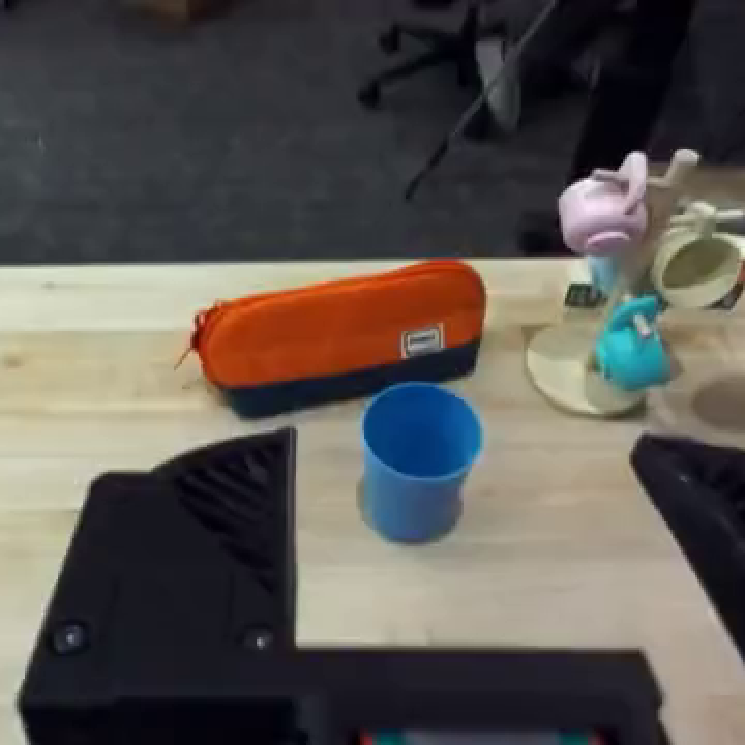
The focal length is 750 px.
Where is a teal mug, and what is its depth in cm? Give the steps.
Pixel: (634, 365)
Endpoints: (623, 304), (639, 390)
Span in the image = sqrt((639 - 623)**2 + (390 - 304)**2) = 87 px
Physical span ~ 6.6 cm
Depth = focal length * physical span / span in the image = 750 * 6.6 / 87 = 56.9 cm
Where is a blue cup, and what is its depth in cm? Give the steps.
Pixel: (419, 423)
Endpoints: (422, 383), (422, 541)
Span in the image = 541 - 383 = 158 px
Physical span ~ 10.6 cm
Depth = focal length * physical span / span in the image = 750 * 10.6 / 158 = 50.3 cm
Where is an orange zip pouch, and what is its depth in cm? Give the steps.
Pixel: (299, 348)
Endpoints: (204, 366), (486, 309)
Span in the image = sqrt((486 - 204)**2 + (366 - 309)**2) = 288 px
Physical span ~ 22.6 cm
Depth = focal length * physical span / span in the image = 750 * 22.6 / 288 = 58.9 cm
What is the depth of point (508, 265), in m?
0.683
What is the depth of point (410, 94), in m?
2.397
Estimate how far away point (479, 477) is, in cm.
54.4
